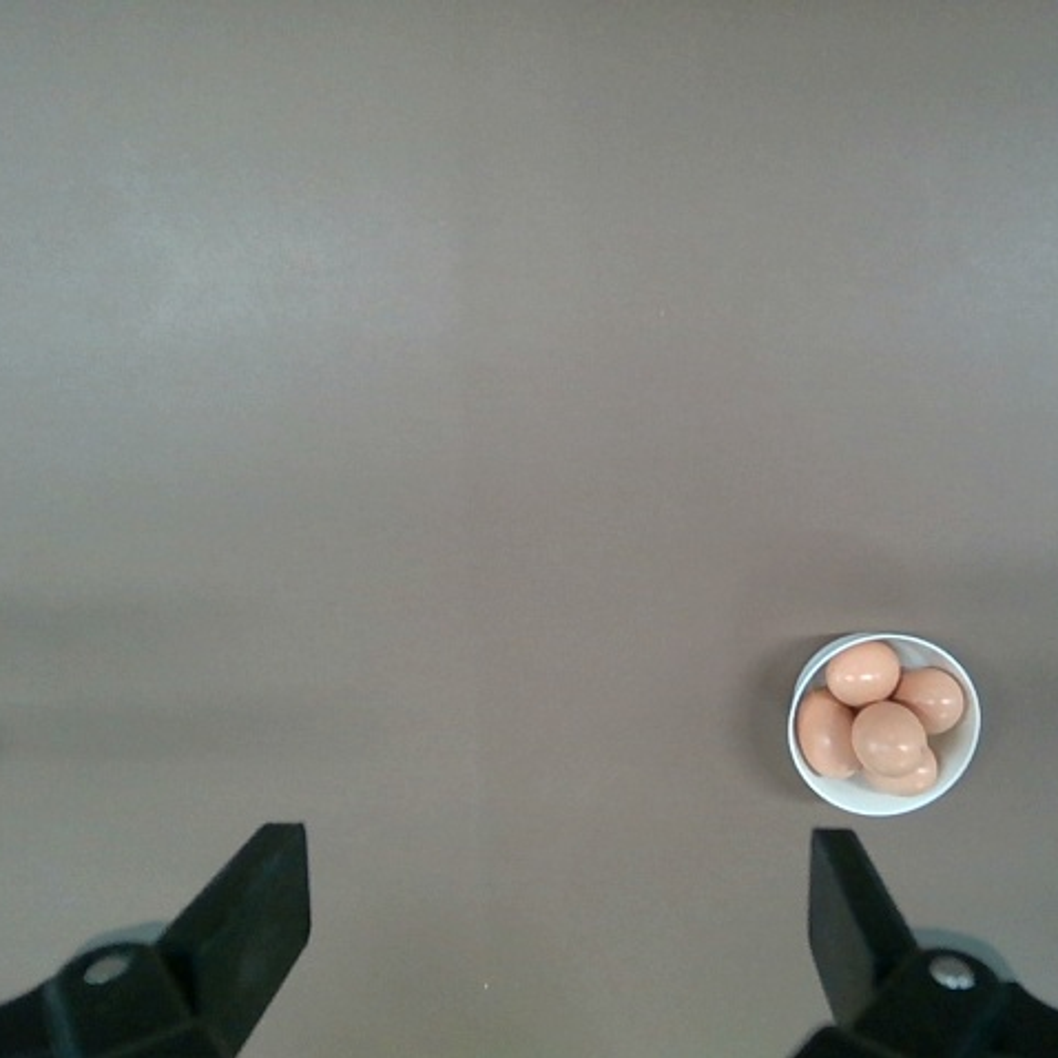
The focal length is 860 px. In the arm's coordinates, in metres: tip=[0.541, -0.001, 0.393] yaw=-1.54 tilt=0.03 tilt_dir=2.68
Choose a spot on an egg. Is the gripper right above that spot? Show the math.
Egg: pixel (862, 676)
Where the gripper would land: (609, 538)
Gap right in the picture ≈ 0.151 m
Gap up in the picture ≈ -0.078 m
Picture right, in the arm's axes = (cos(yaw), sin(yaw)) = (cos(-1.54), sin(-1.54)) = (0.031, -1.000)
Picture up, in the arm's axes = (-sin(yaw), cos(yaw)) = (1.000, 0.031)
Move = gap right * picture right + gap up * picture up = 0.151 * (0.031, -1.000) + (-0.078) * (1.000, 0.031) = (-0.073, -0.153) m
Goal = tip + move = (0.541, -0.001) + (-0.073, -0.153) = (0.468, -0.154) m
Distance to move = sqrt((-0.073)^2 + (-0.153)^2) = 0.170 m
Lined up (within 0.02 m)? 0.170 >= 0.02, so no
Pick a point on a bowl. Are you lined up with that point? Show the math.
Bowl: pixel (955, 747)
Where the gripper would land: (609, 538)
Gap right in the picture ≈ 0.213 m
Gap up in the picture ≈ -0.128 m
Picture right, in the arm's axes = (cos(yaw), sin(yaw)) = (cos(-1.54), sin(-1.54)) = (0.031, -1.000)
Picture up, in the arm's axes = (-sin(yaw), cos(yaw)) = (1.000, 0.031)
Move = gap right * picture right + gap up * picture up = 0.213 * (0.031, -1.000) + (-0.128) * (1.000, 0.031) = (-0.121, -0.217) m
Goal = tip + move = (0.541, -0.001) + (-0.121, -0.217) = (0.420, -0.218) m
Distance to move = sqrt((-0.121)^2 + (-0.217)^2) = 0.248 m
Lined up (within 0.02 m)? 0.248 >= 0.02, so no
